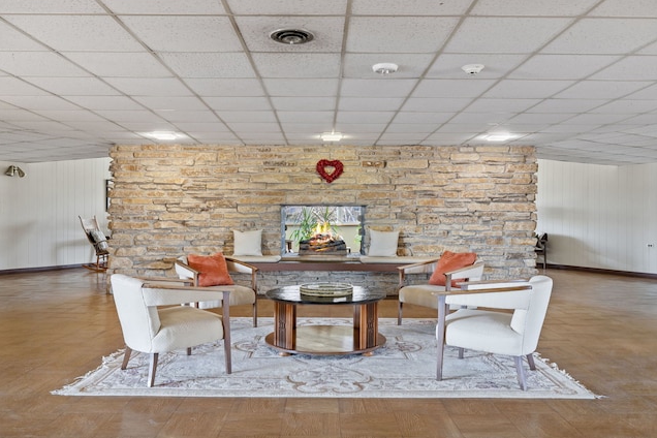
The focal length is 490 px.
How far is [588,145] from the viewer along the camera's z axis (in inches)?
296

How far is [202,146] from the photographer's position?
7642mm

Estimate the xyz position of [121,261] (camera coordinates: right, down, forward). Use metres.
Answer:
(-3.20, 0.66, 7.62)

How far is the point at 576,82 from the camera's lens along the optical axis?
13.5 feet

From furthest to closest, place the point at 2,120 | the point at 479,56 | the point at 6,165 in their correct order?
the point at 6,165, the point at 2,120, the point at 479,56

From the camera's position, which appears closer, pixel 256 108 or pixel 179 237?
pixel 256 108

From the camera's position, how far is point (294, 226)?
308 inches

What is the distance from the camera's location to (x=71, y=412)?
9.54 feet

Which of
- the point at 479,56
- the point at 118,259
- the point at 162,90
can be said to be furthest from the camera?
the point at 118,259

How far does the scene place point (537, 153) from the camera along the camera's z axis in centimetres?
845

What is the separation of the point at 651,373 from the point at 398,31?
3.13 m

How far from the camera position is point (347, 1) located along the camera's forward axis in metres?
2.64

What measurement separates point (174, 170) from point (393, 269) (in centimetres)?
368

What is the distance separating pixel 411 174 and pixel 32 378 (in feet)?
18.7

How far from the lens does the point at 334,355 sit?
13.0 ft

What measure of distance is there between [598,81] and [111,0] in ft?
12.0

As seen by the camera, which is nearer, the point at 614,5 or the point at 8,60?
the point at 614,5

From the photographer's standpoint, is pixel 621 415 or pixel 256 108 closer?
pixel 621 415

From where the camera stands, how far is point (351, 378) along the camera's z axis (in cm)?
353

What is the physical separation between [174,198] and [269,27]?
5161 mm

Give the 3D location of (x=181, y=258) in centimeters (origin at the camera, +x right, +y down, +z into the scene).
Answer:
(-168, 45, 563)

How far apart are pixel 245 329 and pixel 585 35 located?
396cm

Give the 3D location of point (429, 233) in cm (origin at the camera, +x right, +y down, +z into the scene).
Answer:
(158, 24, 773)
